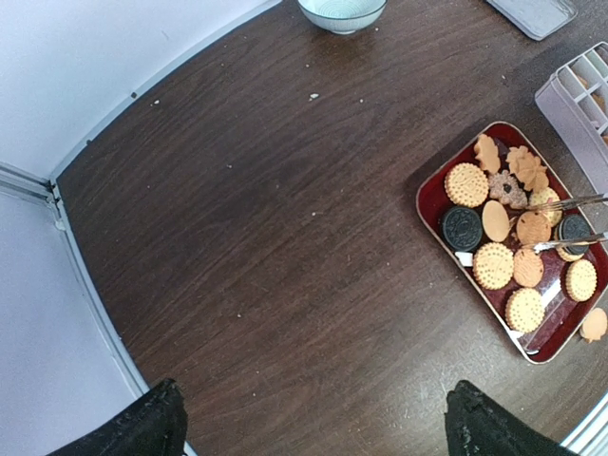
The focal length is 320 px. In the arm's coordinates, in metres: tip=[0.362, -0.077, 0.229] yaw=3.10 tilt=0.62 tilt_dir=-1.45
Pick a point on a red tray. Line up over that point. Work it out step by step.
Red tray: at (539, 346)
Where the gripper would land: (340, 331)
Error right in the picture ≈ 0.224 m
Error up in the picture ≈ -0.030 m
Picture right, in the arm's axes = (cos(yaw), sin(yaw)) = (cos(3.10), sin(3.10)) = (-0.999, 0.042)
Picture up, in the arm's axes = (-sin(yaw), cos(yaw)) = (-0.042, -0.999)
Move = error right · picture right + error up · picture up = 0.224 · (-0.999, 0.042) + (-0.030) · (-0.042, -0.999) = (-0.223, 0.039) m
New position = tip + move = (0.362, -0.077) + (-0.223, 0.039) = (0.139, -0.038) m
Distance to move = √((-0.223)² + 0.039²) = 0.226 m
Already lined up (within 0.02 m)? 0.226 ≥ 0.02, so no
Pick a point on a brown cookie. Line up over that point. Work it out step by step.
Brown cookie: at (533, 228)
Where the gripper would land: (340, 331)
Error right in the picture ≈ 0.212 m
Error up in the picture ≈ 0.100 m
Picture right, in the arm's axes = (cos(yaw), sin(yaw)) = (cos(3.10), sin(3.10)) = (-0.999, 0.042)
Picture up, in the arm's axes = (-sin(yaw), cos(yaw)) = (-0.042, -0.999)
Move = error right · picture right + error up · picture up = 0.212 · (-0.999, 0.042) + 0.100 · (-0.042, -0.999) = (-0.216, -0.091) m
New position = tip + move = (0.362, -0.077) + (-0.216, -0.091) = (0.146, -0.168) m
Distance to move = √((-0.216)² + (-0.091)²) = 0.234 m
Already lined up (within 0.02 m)? 0.234 ≥ 0.02, so no
